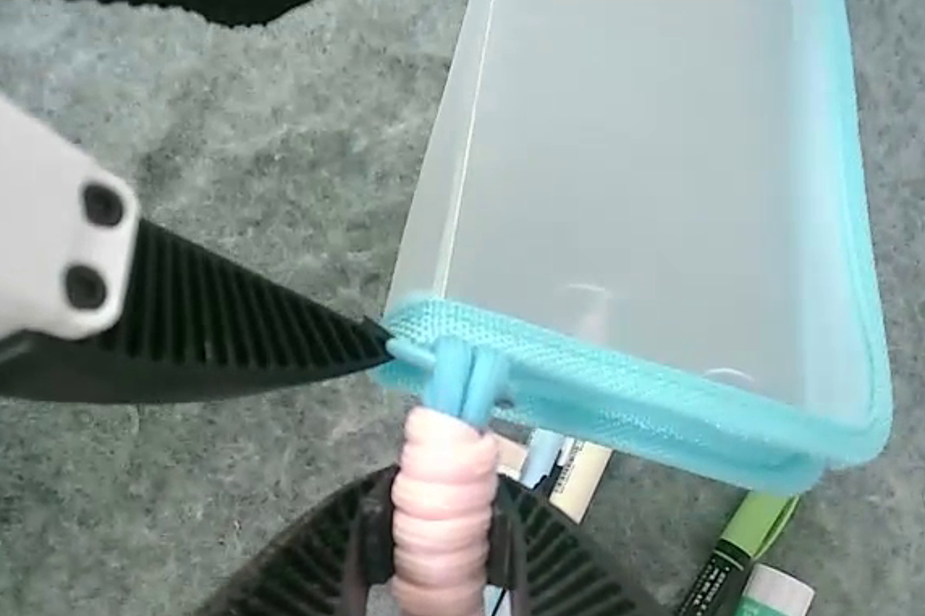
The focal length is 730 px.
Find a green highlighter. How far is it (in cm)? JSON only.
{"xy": [760, 518], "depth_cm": 24.5}
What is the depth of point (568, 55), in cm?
24.8
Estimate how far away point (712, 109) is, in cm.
25.8
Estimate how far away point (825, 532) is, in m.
0.253
